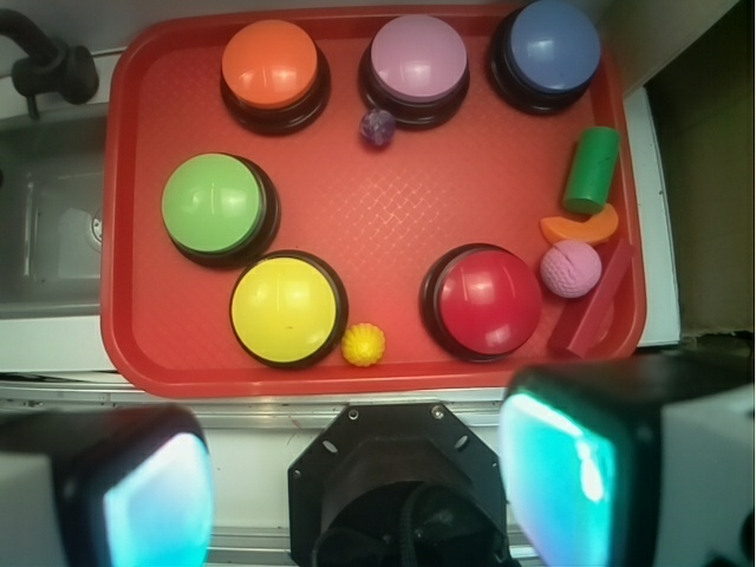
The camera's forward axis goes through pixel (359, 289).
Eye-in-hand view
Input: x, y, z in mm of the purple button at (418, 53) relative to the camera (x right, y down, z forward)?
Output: (43, -170, 274)
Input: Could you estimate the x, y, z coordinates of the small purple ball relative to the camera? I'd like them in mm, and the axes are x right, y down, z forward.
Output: (15, -119, 278)
